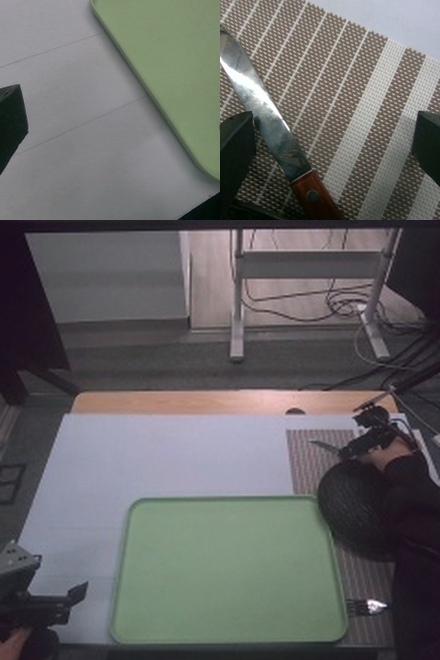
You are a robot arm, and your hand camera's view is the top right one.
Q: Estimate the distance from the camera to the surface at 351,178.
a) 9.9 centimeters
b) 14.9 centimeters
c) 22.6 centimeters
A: a
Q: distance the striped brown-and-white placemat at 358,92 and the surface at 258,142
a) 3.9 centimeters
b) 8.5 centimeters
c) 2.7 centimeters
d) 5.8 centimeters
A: d
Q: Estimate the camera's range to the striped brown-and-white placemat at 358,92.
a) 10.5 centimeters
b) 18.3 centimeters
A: a
